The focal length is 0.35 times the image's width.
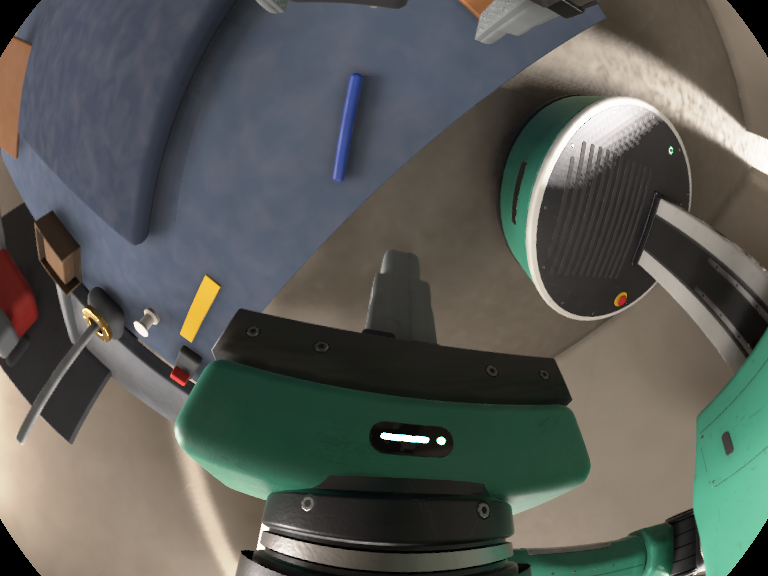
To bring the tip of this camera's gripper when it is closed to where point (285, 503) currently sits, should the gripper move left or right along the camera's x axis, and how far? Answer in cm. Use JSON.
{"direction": "left", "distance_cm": 2.9}

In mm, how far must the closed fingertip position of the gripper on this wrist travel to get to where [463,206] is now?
622

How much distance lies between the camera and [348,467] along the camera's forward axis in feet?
0.15

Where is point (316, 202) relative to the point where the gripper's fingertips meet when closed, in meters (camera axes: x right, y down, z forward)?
(-0.093, -0.092, 0.153)

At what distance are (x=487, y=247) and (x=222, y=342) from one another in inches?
31.88

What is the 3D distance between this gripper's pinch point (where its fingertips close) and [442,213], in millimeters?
612

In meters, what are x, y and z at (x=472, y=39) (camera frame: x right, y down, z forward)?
(0.096, -0.271, 0.194)

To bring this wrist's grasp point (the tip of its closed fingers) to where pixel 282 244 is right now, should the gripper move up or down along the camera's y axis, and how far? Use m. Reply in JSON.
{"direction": "up", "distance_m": 0.046}

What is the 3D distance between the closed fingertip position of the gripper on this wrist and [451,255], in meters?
0.67

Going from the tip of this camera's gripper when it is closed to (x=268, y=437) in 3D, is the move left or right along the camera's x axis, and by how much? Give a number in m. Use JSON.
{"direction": "left", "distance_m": 0.033}

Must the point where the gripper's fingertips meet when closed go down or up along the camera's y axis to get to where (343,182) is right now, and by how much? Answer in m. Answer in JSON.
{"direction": "up", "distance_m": 0.112}

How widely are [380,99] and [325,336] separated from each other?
27.7 centimetres

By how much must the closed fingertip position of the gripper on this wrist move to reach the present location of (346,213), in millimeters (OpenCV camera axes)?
(-56, -79, 161)

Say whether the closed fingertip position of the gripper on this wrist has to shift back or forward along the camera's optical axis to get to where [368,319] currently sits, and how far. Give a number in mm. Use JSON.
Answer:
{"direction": "back", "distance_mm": 60}

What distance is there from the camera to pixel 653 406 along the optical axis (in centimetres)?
56.4

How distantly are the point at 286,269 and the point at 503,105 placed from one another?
65.0 cm

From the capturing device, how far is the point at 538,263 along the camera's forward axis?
49.8 cm

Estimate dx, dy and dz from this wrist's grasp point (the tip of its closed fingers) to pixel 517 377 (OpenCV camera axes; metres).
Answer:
(0.032, 0.041, -0.091)

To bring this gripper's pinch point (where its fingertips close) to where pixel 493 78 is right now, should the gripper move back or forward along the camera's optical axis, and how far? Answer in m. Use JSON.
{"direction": "forward", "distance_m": 0.056}

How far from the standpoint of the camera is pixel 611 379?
2.555 feet
